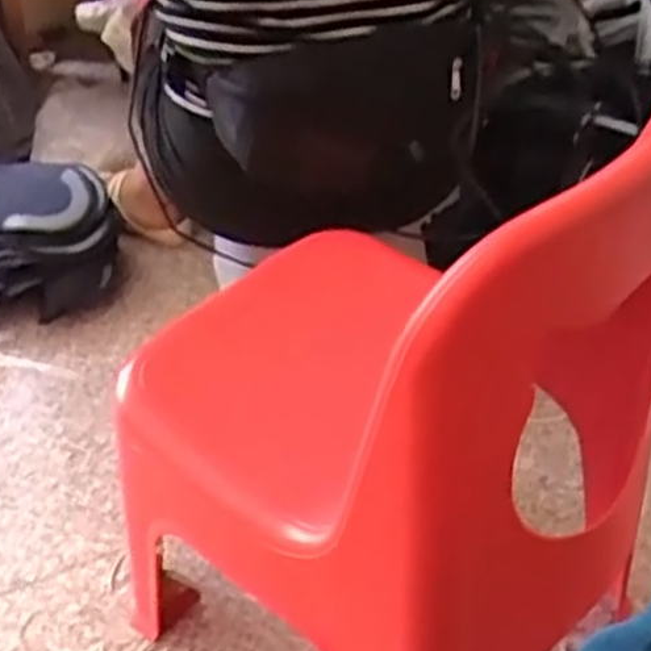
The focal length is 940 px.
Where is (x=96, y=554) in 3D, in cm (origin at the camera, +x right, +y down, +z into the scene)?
(-25.3, 25.3, 102.7)

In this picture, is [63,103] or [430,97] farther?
[63,103]

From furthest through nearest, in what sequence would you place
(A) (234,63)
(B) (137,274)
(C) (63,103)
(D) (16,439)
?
(C) (63,103)
(B) (137,274)
(D) (16,439)
(A) (234,63)

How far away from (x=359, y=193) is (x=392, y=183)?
0.038 metres

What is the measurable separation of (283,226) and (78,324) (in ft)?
1.470

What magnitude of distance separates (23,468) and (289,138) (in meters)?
0.531

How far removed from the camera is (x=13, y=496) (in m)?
1.105

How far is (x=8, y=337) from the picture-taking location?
1.327 meters

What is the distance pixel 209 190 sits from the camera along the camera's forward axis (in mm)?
1027

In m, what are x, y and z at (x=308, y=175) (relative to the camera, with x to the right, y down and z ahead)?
(-0.018, -0.154, 0.973)

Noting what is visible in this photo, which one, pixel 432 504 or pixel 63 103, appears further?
pixel 63 103

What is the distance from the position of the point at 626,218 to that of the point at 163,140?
2.130 feet

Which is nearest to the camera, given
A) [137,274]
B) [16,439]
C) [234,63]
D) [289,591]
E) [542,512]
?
[289,591]

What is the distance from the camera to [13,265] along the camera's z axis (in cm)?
131.1

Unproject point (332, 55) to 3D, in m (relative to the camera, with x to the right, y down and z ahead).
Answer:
(0.006, -0.267, 0.946)

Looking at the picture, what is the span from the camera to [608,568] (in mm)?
658

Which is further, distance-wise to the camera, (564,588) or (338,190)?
(338,190)

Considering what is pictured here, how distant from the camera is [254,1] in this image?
0.916 meters

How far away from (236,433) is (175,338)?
10.1 centimetres

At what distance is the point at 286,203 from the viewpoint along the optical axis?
1.005m

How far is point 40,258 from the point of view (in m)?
1.326

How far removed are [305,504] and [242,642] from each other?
0.301m

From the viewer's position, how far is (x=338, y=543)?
61.6 centimetres
